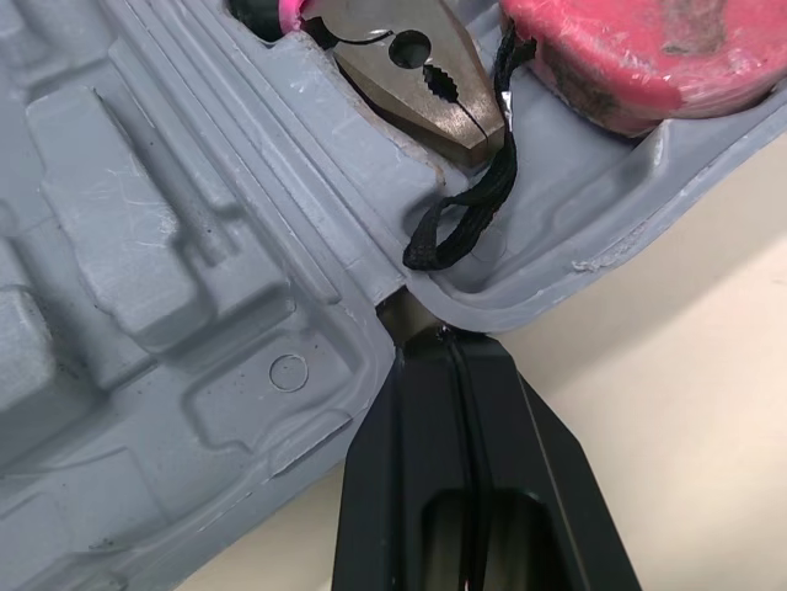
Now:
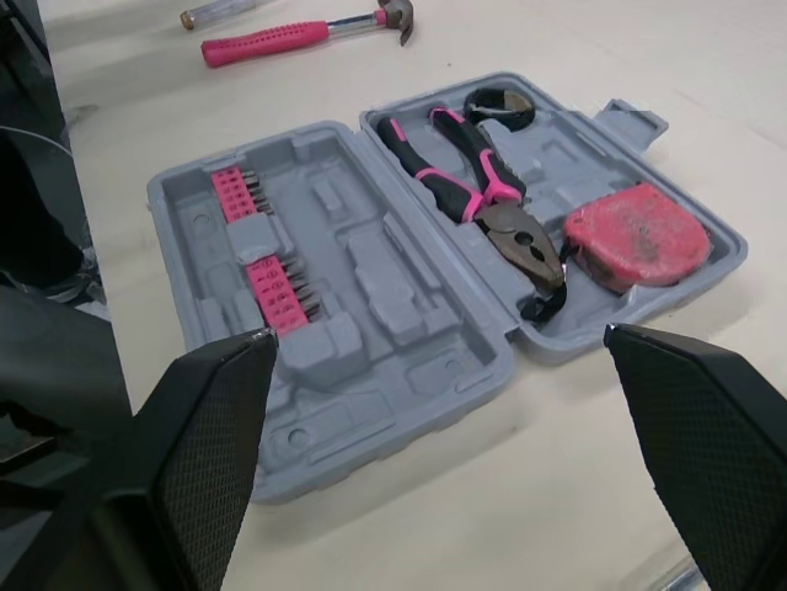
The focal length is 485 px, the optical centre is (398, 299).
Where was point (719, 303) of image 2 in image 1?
out of view
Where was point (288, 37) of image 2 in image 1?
out of view
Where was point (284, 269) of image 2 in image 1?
out of view
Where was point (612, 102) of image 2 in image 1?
out of view
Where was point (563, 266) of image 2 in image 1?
[505, 97]
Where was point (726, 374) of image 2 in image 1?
on the gripper
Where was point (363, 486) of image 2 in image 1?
out of view
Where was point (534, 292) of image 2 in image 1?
[439, 183]
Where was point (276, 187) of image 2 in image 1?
out of view
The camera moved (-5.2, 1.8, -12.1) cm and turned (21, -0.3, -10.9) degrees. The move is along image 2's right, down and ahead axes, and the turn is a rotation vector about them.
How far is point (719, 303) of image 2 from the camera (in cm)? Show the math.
In image 1: out of view, so can't triangulate
Estimated depth: about 22.6 cm
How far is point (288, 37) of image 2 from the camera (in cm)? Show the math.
In image 1: out of view, so can't triangulate
Estimated depth: about 39.4 cm
